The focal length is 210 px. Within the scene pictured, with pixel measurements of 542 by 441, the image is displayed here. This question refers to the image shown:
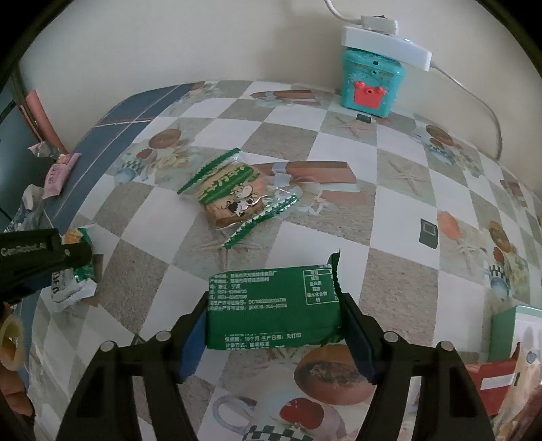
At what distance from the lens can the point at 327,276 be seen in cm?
10.2

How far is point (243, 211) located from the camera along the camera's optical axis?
5.21 inches

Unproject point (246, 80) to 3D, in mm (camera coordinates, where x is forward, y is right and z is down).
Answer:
(291, -50, -284)

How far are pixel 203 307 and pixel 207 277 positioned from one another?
0.042 metres

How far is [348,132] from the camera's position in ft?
0.657

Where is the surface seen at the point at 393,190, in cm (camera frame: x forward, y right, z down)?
(16.0, 10.5, -4.4)

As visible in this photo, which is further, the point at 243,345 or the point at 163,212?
the point at 163,212

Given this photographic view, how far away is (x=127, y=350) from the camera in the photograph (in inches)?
2.39

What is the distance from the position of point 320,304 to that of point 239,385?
6.9cm

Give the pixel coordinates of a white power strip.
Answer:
[386, 43]

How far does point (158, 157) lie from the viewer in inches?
7.73

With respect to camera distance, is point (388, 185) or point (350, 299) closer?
point (350, 299)

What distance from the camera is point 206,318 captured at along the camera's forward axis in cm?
9.2

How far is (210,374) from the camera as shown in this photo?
103mm

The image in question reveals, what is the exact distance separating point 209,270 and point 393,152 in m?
0.214

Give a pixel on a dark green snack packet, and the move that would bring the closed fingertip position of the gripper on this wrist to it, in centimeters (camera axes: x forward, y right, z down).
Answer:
(271, 305), offset (-3.3, -0.3, -0.5)

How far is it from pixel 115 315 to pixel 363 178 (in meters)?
0.236

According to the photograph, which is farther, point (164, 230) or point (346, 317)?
point (164, 230)

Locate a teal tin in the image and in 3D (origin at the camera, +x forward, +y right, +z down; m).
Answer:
(370, 82), at (0.180, 0.116, -0.189)

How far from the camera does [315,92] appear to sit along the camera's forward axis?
0.253 metres
